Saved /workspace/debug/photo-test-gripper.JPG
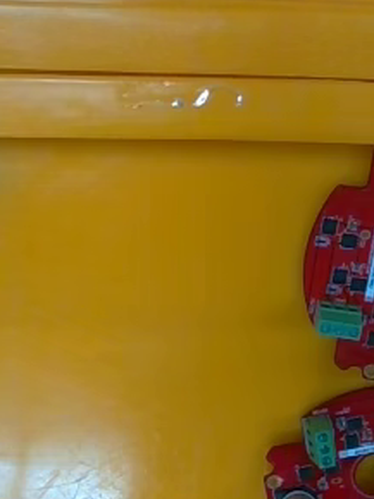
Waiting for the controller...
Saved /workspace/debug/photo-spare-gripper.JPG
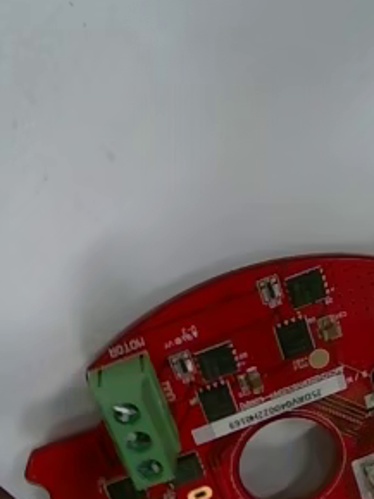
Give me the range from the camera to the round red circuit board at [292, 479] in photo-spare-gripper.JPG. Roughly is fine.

0.13 m.

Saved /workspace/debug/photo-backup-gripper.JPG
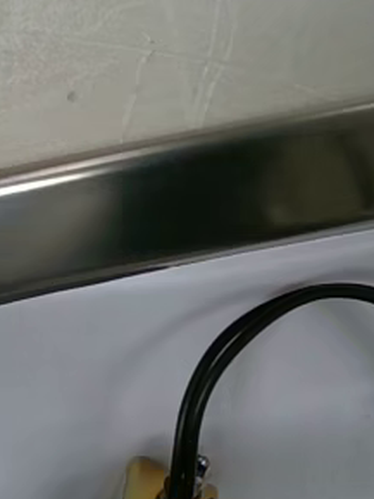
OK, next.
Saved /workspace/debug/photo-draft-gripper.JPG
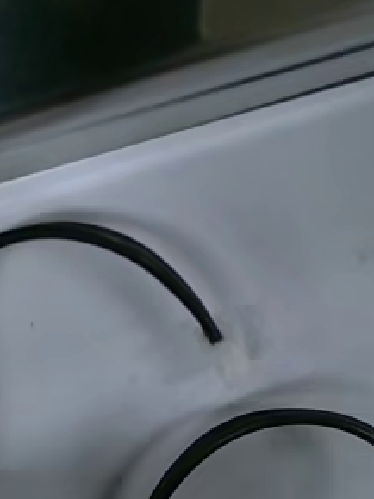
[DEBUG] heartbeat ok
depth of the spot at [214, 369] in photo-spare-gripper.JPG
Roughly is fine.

0.12 m.

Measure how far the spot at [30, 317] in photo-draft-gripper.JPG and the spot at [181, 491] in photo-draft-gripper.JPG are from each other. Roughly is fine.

0.04 m.

